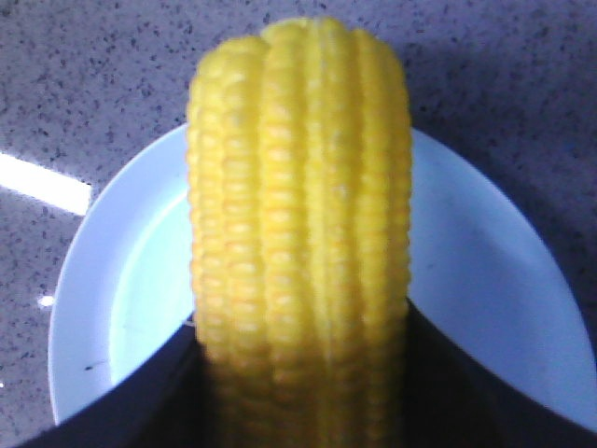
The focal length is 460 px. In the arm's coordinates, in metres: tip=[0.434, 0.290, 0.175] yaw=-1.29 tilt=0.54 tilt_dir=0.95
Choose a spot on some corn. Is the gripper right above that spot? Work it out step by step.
Corn: pixel (299, 131)
Spot straight below the gripper: (307, 339)
Offset right in the picture: about 0.009 m
Offset up in the picture: about 0.047 m
Picture right, in the arm's axes = (cos(yaw), sin(yaw)) = (cos(-1.29), sin(-1.29)) = (0.277, -0.961)
Picture up, in the arm's axes = (-sin(yaw), cos(yaw)) = (0.961, 0.277)
Move = offset right * picture right + offset up * picture up = 0.009 * (0.277, -0.961) + 0.047 * (0.961, 0.277) = (0.048, 0.004) m
Target = tip + move = (0.434, 0.290) + (0.048, 0.004) = (0.482, 0.294) m
Distance to move = sqrt(0.048^2 + 0.004^2) = 0.048 m
Lined up (within 0.02 m)? 0.048 >= 0.02, so no
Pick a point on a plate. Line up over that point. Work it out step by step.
Plate: pixel (488, 282)
Spot straight below the gripper: (307, 339)
Offset right in the picture: about 0.044 m
Offset up in the picture: about 0.010 m
Picture right, in the arm's axes = (cos(yaw), sin(yaw)) = (cos(-1.29), sin(-1.29)) = (0.277, -0.961)
Picture up, in the arm's axes = (-sin(yaw), cos(yaw)) = (0.961, 0.277)
Move = offset right * picture right + offset up * picture up = 0.044 * (0.277, -0.961) + 0.010 * (0.961, 0.277) = (0.022, -0.040) m
Target = tip + move = (0.434, 0.290) + (0.022, -0.040) = (0.456, 0.250) m
Distance to move = sqrt(0.022^2 + (-0.040)^2) = 0.046 m
Lined up before the move (within 0.02 m)? 0.046 >= 0.02, so no
